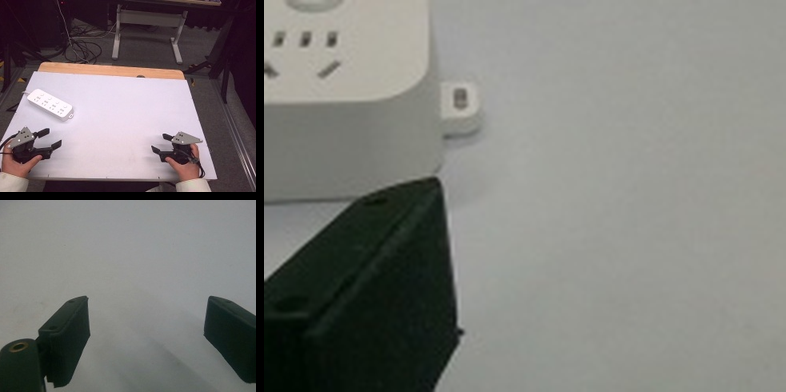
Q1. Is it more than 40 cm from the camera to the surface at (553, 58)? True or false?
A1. False.

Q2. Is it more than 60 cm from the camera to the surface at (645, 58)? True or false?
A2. False.

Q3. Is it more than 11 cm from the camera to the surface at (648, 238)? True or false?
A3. True.

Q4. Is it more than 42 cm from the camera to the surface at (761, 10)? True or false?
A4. False.

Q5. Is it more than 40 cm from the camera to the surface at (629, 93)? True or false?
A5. False.

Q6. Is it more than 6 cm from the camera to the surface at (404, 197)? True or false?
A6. True.

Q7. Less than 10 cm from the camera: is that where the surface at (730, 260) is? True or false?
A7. False.

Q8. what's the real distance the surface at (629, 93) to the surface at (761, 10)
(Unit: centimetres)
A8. 9.1 cm.

